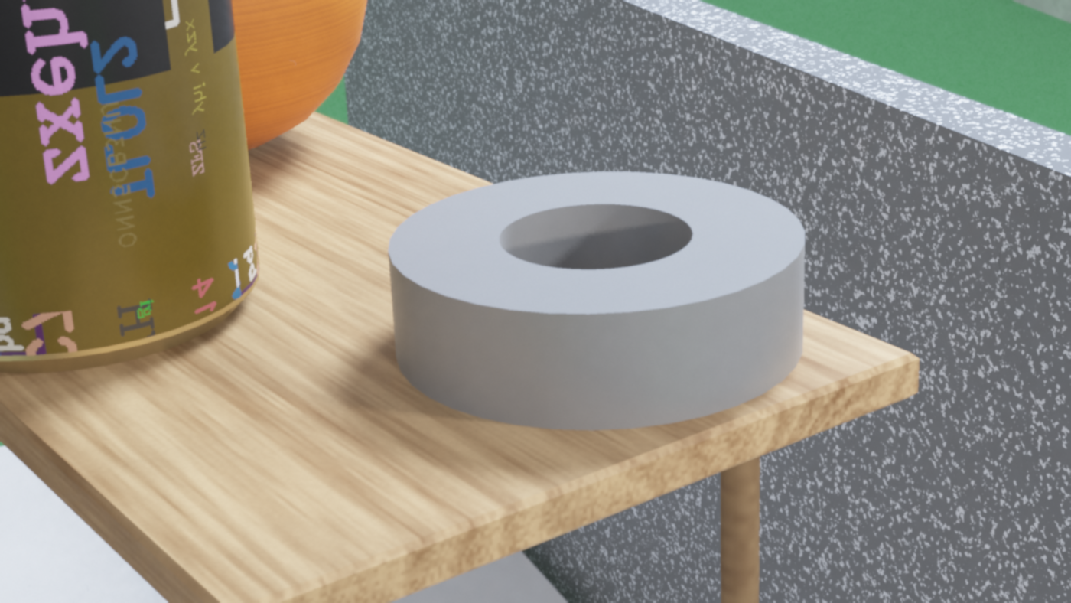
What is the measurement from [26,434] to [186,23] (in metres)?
0.070

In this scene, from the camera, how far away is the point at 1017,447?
1.394 feet

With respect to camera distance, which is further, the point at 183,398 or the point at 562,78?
the point at 562,78

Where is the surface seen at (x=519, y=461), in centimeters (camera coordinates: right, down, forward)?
(-0.2, 2.3, 25.9)

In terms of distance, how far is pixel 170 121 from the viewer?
28.8cm

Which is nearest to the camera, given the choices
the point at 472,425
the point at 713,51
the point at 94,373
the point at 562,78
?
the point at 472,425

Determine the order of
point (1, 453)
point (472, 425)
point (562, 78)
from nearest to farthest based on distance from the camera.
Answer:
1. point (472, 425)
2. point (562, 78)
3. point (1, 453)

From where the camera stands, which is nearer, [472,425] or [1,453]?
[472,425]

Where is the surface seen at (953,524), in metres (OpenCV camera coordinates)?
(0.108, 0.057, 0.456)

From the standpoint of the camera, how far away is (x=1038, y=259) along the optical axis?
404 mm

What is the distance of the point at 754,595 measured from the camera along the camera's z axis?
32.2 centimetres

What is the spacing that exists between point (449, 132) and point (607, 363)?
0.494 meters

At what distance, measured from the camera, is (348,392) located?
0.284 meters

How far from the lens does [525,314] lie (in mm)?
263

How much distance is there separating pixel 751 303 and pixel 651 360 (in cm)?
1.9

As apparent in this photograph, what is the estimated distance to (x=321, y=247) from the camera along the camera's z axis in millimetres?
348

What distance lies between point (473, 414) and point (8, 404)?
0.076m

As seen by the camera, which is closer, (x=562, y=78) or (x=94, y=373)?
(x=94, y=373)

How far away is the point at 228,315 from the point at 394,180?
0.261 ft

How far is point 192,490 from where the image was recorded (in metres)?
0.255

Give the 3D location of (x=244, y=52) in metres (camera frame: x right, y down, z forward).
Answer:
(-0.061, -0.052, 0.370)

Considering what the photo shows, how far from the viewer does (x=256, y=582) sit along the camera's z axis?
0.230 meters
